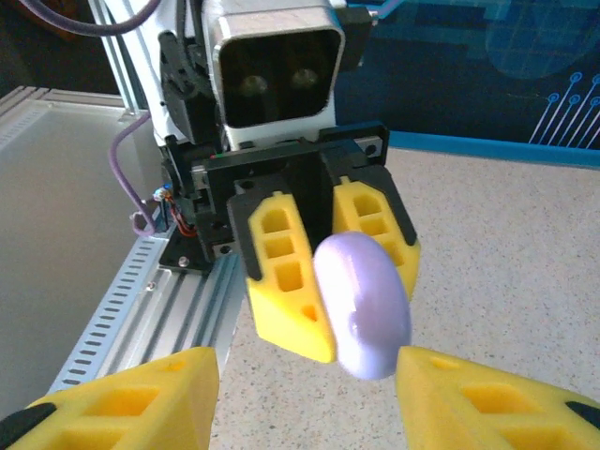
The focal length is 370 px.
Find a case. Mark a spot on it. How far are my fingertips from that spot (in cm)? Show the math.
Where the fingertips would meet: pixel (306, 365), depth ≈ 9.3 cm
Case: pixel (363, 306), depth ≈ 10.4 cm
Ahead = object depth - fingertip depth = 10.4 - 9.3 = 1.1 cm
Right of the fingertips ≈ 1.6 cm
Down from the fingertips ≈ -1.3 cm
Straight-line distance = sqrt(ahead^2 + right^2 + down^2) = sqrt(1.1^2 + 1.6^2 + (-1.3)^2) = 2.3 cm
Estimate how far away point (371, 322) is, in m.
0.10
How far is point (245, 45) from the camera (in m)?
0.11
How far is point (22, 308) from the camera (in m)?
0.44
